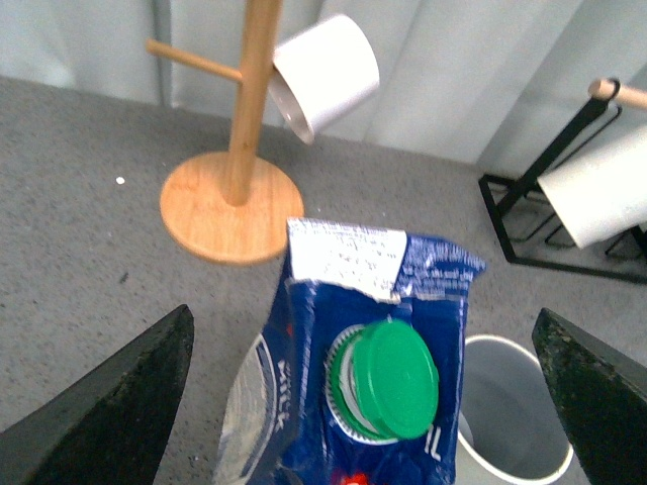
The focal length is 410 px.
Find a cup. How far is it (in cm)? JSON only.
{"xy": [327, 73], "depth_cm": 27.5}
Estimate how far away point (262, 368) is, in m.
0.200
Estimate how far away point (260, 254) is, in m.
0.345
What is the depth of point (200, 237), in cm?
33.7
